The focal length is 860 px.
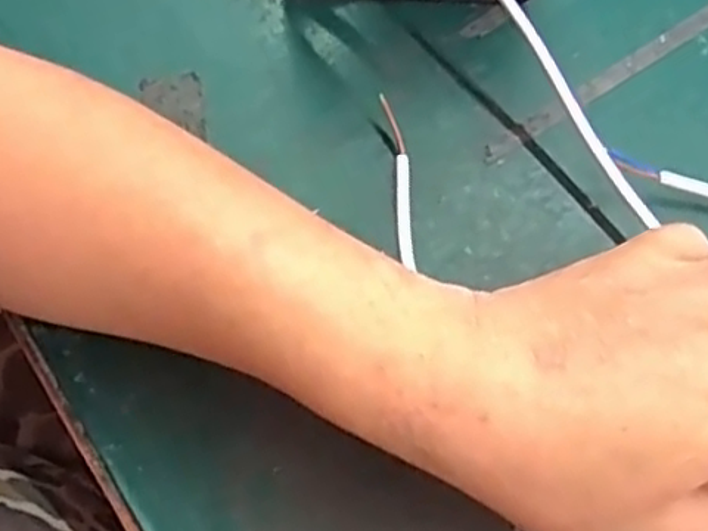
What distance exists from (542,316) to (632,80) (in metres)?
0.170

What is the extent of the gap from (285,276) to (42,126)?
0.312ft

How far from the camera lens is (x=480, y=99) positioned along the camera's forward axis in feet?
1.253

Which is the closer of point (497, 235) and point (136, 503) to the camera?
point (136, 503)

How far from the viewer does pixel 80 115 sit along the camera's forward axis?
0.929 feet

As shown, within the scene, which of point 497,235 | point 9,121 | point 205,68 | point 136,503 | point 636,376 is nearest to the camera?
point 636,376

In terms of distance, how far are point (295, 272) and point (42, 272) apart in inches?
3.31

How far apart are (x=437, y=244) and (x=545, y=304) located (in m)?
0.093

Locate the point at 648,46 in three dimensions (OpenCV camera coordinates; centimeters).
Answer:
(13.5, -10.0, 39.1)

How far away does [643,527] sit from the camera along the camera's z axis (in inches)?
9.91

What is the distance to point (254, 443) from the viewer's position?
32.0cm

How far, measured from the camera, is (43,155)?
0.270 metres

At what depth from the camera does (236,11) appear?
40.8 centimetres

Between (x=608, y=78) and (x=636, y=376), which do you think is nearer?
(x=636, y=376)

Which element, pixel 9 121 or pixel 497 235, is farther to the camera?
pixel 497 235

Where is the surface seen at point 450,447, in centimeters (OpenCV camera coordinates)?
(2.7, 5.1, 25.0)

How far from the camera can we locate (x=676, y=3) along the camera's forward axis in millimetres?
401

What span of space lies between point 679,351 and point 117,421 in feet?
0.656

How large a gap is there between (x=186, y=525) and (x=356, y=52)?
0.218 meters

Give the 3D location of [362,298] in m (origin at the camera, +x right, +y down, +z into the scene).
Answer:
(0.002, 0.010, 0.257)

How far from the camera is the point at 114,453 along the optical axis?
1.059 ft

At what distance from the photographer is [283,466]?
1.041 ft

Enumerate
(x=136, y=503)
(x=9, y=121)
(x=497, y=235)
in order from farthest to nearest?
(x=497, y=235), (x=136, y=503), (x=9, y=121)
